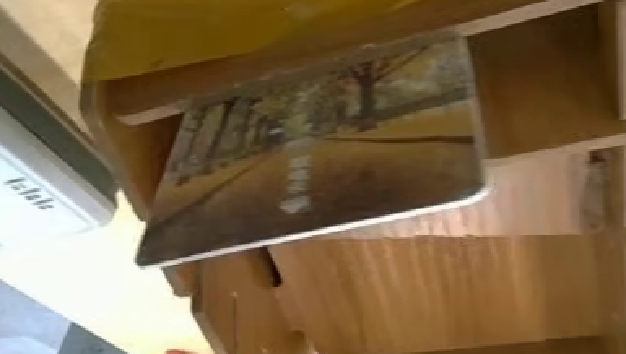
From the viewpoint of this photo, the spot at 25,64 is 23.0 centimeters away.
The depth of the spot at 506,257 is 21.5 centimeters.
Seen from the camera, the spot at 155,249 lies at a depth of 10.8 centimeters.
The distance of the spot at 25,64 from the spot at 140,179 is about 10.3 centimeters.
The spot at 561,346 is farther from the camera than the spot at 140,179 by 8.0 centimeters.
